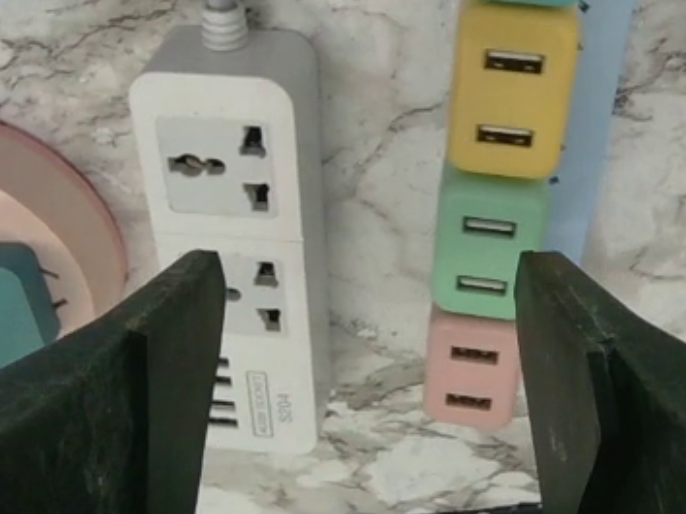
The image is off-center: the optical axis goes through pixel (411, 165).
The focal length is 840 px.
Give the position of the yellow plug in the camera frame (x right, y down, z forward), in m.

0.022, -0.026, 0.173

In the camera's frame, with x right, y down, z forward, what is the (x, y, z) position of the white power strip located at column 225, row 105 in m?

-0.052, -0.017, 0.237

